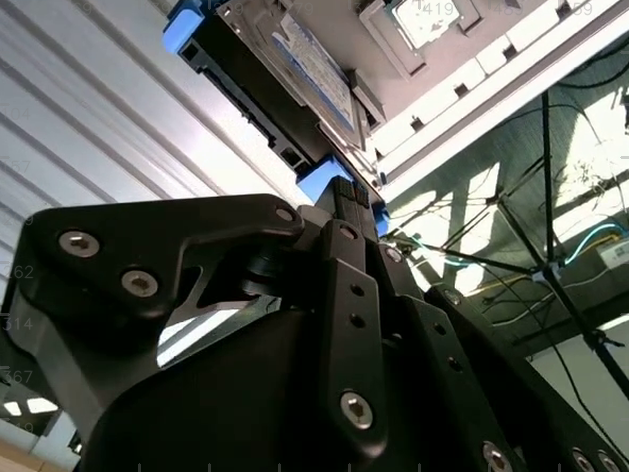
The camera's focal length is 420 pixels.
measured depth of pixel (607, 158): 123.7 cm
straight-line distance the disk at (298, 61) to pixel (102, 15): 17.9 cm
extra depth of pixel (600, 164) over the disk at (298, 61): 105.0 cm
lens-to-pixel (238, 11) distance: 16.4 cm
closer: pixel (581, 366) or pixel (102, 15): Pixel (102, 15)
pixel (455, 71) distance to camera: 30.1 cm
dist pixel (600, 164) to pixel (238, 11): 140.8 cm
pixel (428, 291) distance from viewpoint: 12.4 cm
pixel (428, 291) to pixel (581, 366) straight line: 186.2 cm
